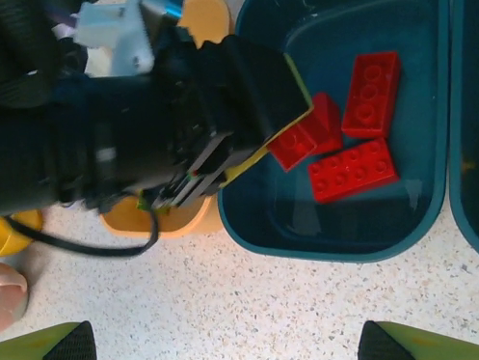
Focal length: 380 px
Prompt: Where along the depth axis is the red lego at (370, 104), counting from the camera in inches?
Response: approximately 11.5 in

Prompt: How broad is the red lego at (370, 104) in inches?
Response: approximately 1.4 in

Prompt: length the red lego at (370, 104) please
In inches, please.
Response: approximately 2.7 in

